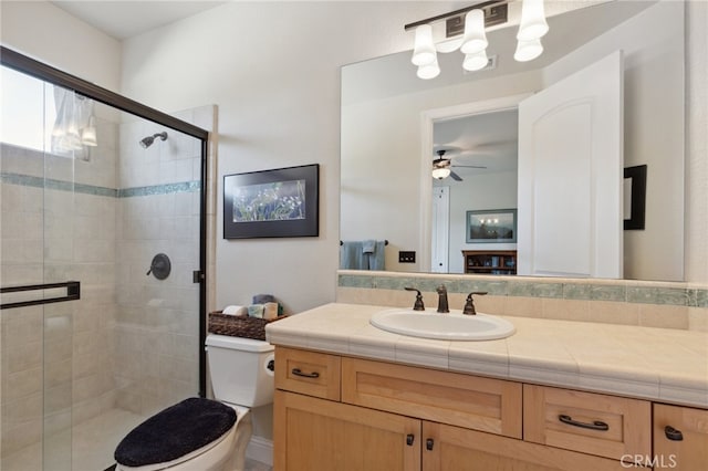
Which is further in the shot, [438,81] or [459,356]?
[438,81]

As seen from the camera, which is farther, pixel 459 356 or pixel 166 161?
pixel 166 161

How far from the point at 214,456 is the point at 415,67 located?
186 centimetres

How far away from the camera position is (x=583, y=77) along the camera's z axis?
4.12 feet

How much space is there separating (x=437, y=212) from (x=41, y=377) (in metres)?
2.22

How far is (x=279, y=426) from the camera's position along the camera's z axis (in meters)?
1.14

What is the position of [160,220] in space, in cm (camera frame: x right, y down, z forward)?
(-130, -10, 212)

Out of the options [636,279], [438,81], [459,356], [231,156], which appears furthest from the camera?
[231,156]

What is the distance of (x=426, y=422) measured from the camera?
922 millimetres

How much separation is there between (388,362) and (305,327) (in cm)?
32

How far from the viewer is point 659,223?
1135mm

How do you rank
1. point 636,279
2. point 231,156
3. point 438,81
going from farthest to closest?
point 231,156 > point 438,81 > point 636,279

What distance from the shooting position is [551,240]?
131 cm

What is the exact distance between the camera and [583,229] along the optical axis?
1247 millimetres

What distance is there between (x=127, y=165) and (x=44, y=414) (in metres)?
1.52

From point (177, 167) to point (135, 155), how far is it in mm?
379

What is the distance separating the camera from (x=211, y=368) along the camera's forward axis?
1.60 m

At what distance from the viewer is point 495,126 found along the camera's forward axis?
1.39 metres

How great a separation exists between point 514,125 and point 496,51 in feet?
1.10

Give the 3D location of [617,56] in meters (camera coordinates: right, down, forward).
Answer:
(1.00, -0.68, 1.20)

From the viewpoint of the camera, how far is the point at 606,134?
1.21 m

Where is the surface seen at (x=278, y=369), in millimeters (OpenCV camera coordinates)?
(-276, 489, 1149)
